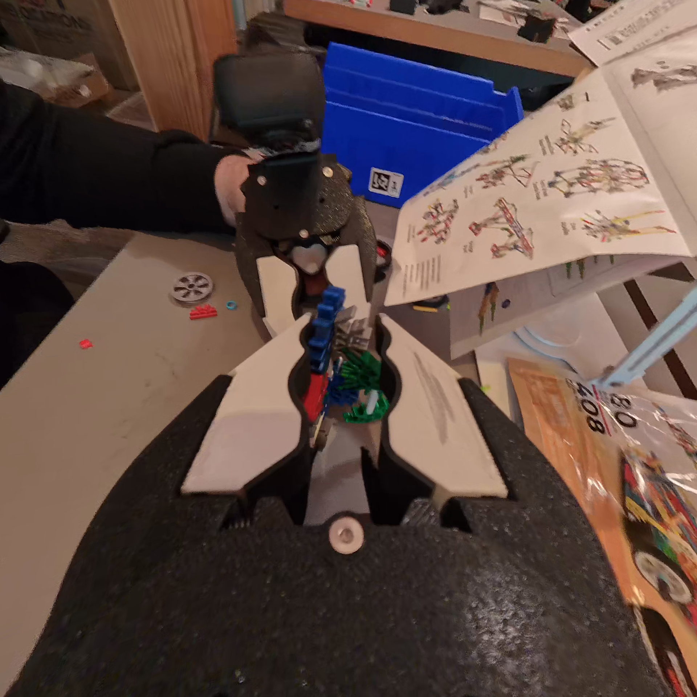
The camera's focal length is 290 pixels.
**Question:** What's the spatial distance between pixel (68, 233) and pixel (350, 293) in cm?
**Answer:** 174.1

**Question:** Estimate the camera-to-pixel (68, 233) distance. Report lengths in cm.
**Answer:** 130.9

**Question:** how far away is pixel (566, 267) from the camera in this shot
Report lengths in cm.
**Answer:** 17.7

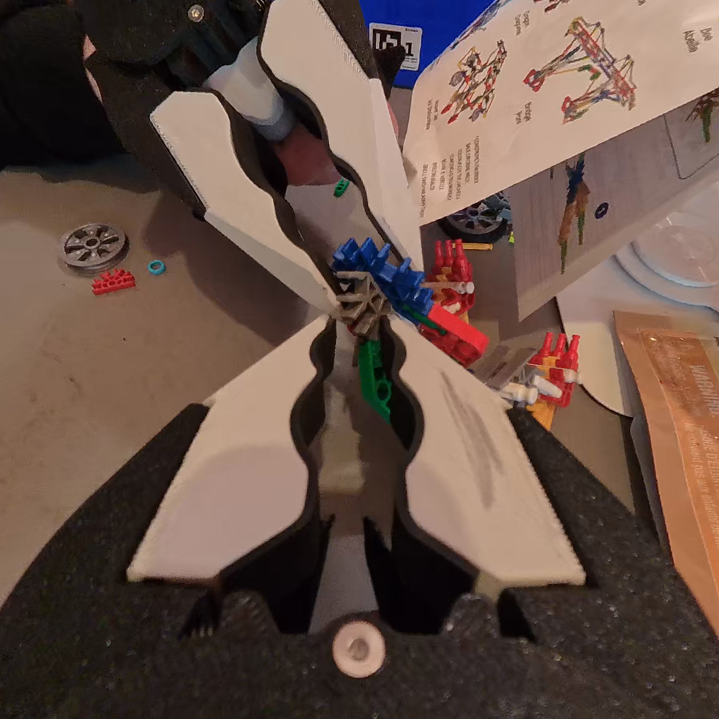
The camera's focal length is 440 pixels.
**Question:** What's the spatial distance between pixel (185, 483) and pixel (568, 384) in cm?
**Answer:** 18.0

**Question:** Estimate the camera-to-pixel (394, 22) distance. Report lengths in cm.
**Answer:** 33.3

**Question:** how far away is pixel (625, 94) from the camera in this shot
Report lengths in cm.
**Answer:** 13.2

